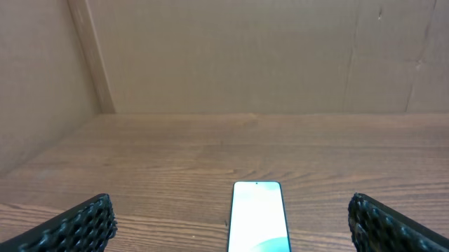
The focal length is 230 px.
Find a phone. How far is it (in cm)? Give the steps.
Position in the image: (257, 225)
Edge pixels: (231, 216), (285, 216)
Apparent size = 285 - 231 = 54 px
Real size: about 7.3 cm
Depth = focal length * real size / apparent size = 230 * 7.3 / 54 = 31.1 cm
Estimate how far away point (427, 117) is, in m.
0.531
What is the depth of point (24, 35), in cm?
51.0
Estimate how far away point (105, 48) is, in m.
0.639
